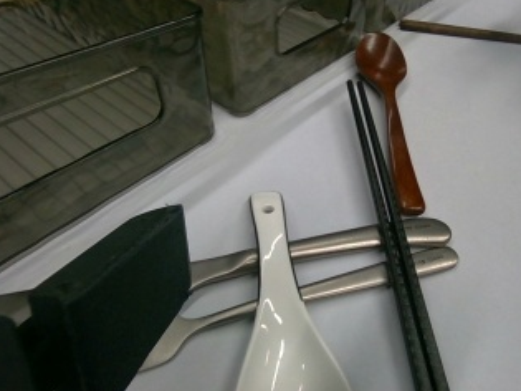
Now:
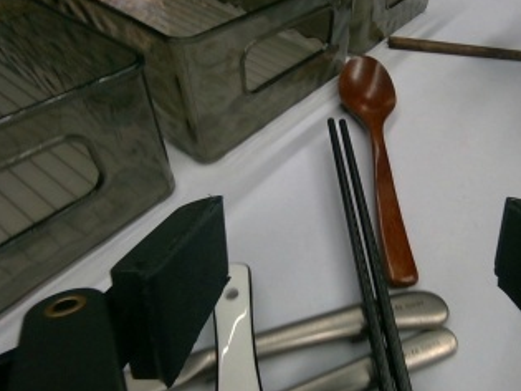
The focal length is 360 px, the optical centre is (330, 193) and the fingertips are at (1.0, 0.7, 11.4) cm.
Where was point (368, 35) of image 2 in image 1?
[381, 17]
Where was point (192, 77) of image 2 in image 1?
[236, 34]
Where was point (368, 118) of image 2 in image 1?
[381, 84]
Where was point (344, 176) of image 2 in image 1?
[362, 126]
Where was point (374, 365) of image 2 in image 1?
[388, 271]
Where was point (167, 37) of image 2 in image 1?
out of view
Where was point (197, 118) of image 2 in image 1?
[236, 73]
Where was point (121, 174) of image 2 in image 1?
[177, 113]
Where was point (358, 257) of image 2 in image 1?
[374, 188]
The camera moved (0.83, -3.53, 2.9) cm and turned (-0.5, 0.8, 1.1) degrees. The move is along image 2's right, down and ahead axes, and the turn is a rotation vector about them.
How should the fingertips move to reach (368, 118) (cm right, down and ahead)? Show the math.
In image 1: (381, 84)
Lens distortion: small
Corrected for the turn = (381, 84) rotated by (0.5, -0.8, -1.1) degrees = (374, 80)
Shift in y = 80 − 118 = -38 px
Pixels from centre = 80 − 193 = -113 px
Depth = (focal length × move down − pixels from centre × move ahead) ÷ shift = (360 × (-3.53) − (-113) × 2.9) ÷ (-38) = (-1270.8 − (-327.7)) ÷ (-38) = -943.1 ÷ (-38) = 24.8 cm
Right of the camera = (x − centre x) × depth ÷ focal length = (368 − 330) × 24.8 ÷ 360 = 2.6 cm
Down from the camera = (y − centre y) × depth ÷ focal length = (118 − 193) × 24.8 ÷ 360 = -5.2 cm
Offset = (right, down, depth) − fingertips = (2.6, -5.2, 24.8) − (1.0, 0.7, 11.4) = (1.6, -5.9, 13.4) cm
Between the fingers? no
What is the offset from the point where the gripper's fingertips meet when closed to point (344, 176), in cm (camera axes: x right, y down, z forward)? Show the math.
In image 1: (362, 126)
Lens distortion: small
Corrected for the turn = (362, 126) rotated by (0.5, -0.8, -1.1) degrees = (356, 122)
Shift in y = 122 − 176 = -54 px
Pixels from centre = 122 − 193 = -71 px
Depth = (focal length × move down − pixels from centre × move ahead) ÷ shift = (360 × (-3.53) − (-71) × 2.9) ÷ (-54) = (-1270.8 − (-205.9)) ÷ (-54) = -1064.9 ÷ (-54) = 19.7 cm
Right of the camera = (x − centre x) × depth ÷ focal length = (344 − 330) × 19.7 ÷ 360 = 0.8 cm
Down from the camera = (y − centre y) × depth ÷ focal length = (176 − 193) × 19.7 ÷ 360 = -0.9 cm
Offset = (right, down, depth) − fingertips = (0.8, -0.9, 19.7) − (1.0, 0.7, 11.4) = (-0.2, -1.6, 8.3) cm
Between the fingers? no
